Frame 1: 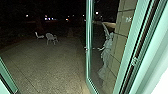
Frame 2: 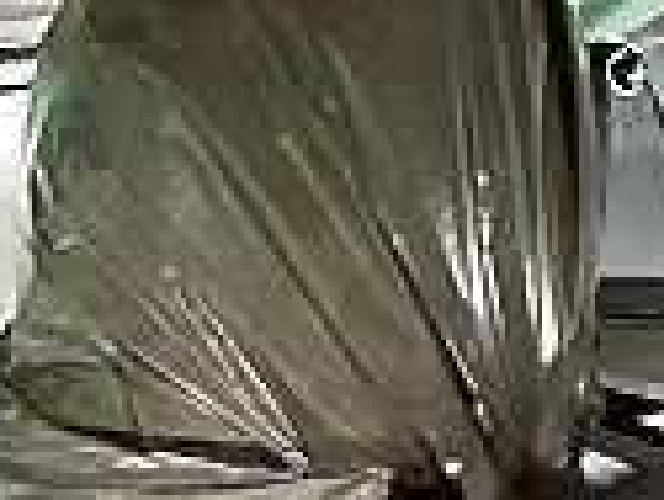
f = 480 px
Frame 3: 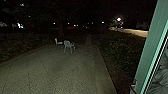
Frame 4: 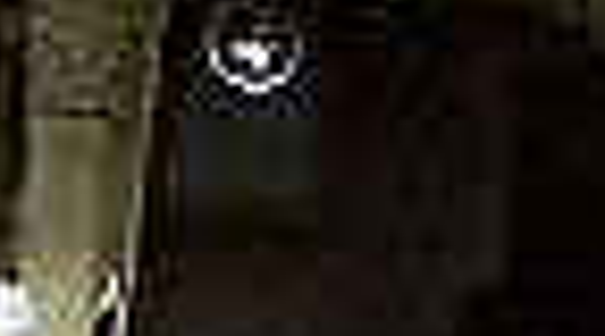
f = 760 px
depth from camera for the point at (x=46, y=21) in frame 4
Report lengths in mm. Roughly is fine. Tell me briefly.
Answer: About 703 mm.
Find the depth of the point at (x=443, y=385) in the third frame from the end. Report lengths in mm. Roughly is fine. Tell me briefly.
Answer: Estimated at 131 mm.
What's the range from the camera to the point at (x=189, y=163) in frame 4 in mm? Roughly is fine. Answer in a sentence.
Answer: The camera is 442 mm from the point at (x=189, y=163) in frame 4.
